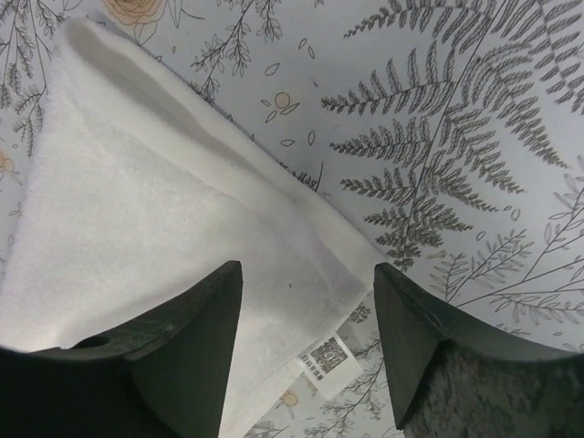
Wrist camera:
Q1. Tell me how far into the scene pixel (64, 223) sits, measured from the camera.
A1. Roughly 0.25 m.

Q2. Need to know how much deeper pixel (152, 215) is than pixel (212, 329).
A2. Roughly 0.12 m.

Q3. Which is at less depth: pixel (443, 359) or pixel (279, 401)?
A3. Pixel (443, 359).

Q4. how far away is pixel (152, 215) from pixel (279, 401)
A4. Roughly 0.14 m.

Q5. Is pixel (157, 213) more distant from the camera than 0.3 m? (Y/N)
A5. N.

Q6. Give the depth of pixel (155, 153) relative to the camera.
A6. Roughly 0.21 m.

